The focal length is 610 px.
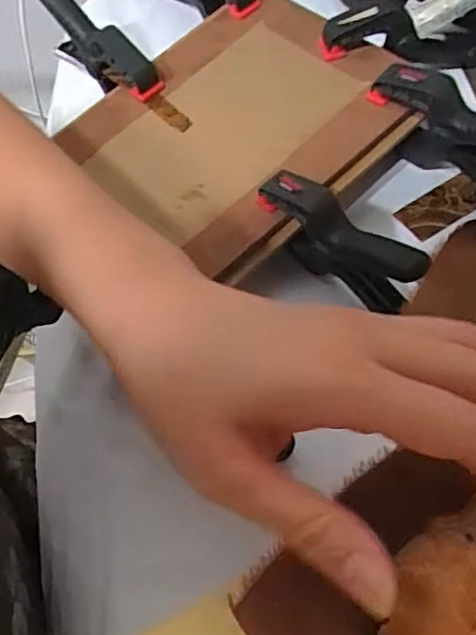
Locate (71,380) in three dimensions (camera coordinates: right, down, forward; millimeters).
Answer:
(-103, 39, 372)

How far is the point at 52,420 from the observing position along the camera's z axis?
370 millimetres

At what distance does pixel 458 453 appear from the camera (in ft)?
0.575

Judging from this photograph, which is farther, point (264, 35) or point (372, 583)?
point (264, 35)

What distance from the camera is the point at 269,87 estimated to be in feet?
1.279

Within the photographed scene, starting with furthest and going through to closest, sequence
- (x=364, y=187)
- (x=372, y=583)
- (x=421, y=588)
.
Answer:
(x=364, y=187) > (x=421, y=588) > (x=372, y=583)

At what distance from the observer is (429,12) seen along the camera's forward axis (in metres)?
0.382

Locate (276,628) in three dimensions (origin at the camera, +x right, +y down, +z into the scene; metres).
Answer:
(0.013, 0.108, 0.212)

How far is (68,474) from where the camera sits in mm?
342

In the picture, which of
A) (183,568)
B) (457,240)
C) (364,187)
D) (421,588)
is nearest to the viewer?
(421,588)

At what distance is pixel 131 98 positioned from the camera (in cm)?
40.2

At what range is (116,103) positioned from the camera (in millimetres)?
406

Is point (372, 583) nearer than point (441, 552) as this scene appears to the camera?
Yes

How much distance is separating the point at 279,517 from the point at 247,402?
37 millimetres

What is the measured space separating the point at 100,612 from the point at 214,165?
25.4 centimetres

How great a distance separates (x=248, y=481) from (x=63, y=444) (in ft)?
0.650

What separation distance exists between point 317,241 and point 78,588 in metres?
0.220

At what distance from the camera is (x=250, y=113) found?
0.381m

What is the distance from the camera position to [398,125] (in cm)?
36.6

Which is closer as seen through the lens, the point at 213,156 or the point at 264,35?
the point at 213,156

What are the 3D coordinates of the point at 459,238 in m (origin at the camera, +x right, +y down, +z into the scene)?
(0.127, -0.046, 0.354)

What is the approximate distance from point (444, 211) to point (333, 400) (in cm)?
24.2

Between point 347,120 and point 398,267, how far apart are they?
127 millimetres
